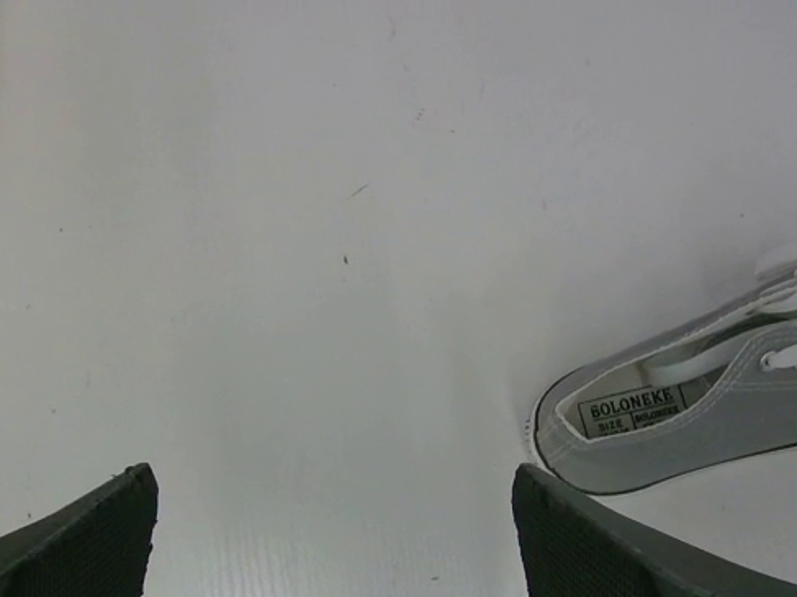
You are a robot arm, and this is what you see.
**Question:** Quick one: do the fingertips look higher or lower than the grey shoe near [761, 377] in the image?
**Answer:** In the image, the fingertips appear lower than the grey shoe near [761, 377].

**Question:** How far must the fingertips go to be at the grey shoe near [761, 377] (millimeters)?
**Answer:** That's about 215 millimeters.

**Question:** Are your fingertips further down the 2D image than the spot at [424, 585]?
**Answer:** No.

